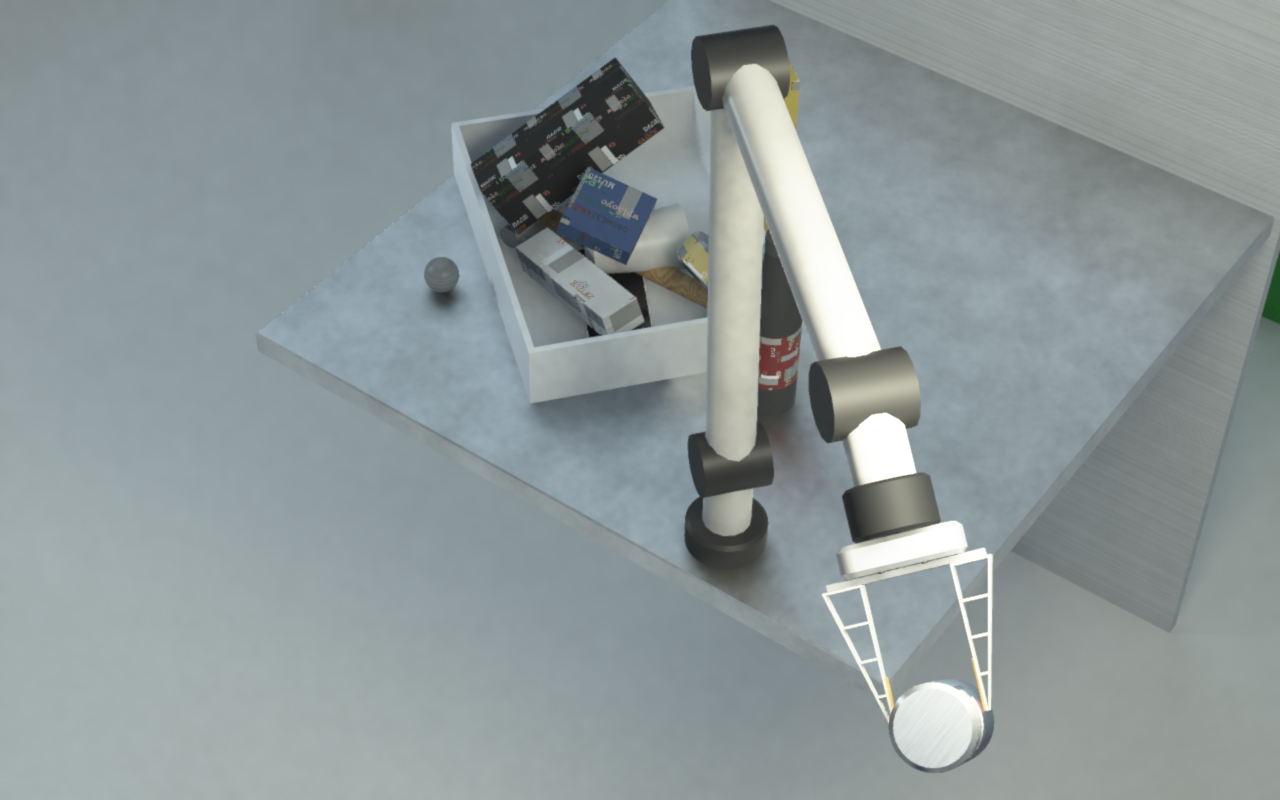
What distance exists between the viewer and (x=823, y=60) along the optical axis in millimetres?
2978

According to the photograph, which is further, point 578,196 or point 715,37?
point 578,196

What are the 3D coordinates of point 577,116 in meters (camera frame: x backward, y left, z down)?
(-2.637, 0.070, -0.317)

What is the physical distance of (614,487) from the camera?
2455mm

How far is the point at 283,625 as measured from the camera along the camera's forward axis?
3.297m

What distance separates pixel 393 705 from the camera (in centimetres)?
320.2

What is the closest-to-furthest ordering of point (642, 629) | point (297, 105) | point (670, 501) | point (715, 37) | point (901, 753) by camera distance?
point (901, 753) < point (715, 37) < point (670, 501) < point (642, 629) < point (297, 105)

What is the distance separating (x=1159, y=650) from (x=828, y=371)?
164.5 cm

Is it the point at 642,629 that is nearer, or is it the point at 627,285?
the point at 627,285

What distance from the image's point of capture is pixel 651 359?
2541mm

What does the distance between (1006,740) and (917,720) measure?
4.891 feet

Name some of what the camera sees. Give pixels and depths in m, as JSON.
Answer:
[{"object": "box", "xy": [606, 216], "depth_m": 2.611}]

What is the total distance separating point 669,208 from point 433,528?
0.934 metres

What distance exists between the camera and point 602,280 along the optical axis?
2576 mm

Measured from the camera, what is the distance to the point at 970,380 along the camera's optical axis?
2.575 metres

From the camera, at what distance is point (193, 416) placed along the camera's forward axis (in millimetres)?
3582

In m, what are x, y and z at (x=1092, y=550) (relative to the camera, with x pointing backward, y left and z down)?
(-3.309, -0.635, 0.211)

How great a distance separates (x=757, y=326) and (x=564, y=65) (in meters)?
2.101
